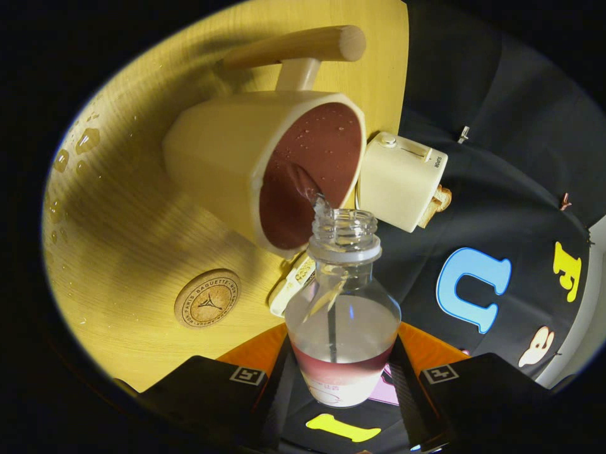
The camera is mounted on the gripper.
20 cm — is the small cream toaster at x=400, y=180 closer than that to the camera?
no
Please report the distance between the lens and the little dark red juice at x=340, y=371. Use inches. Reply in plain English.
Seen from the camera, the little dark red juice at x=340, y=371 lies at a depth of 3.4 in.
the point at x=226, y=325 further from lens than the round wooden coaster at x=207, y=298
yes
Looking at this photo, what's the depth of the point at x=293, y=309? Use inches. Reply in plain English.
The estimated depth of the point at x=293, y=309 from the camera is 4.1 in.
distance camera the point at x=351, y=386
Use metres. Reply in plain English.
The point at x=351, y=386 is at a depth of 0.093 m.
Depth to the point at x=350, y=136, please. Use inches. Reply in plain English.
The z-distance from the camera to the point at x=350, y=136 is 3.7 in.
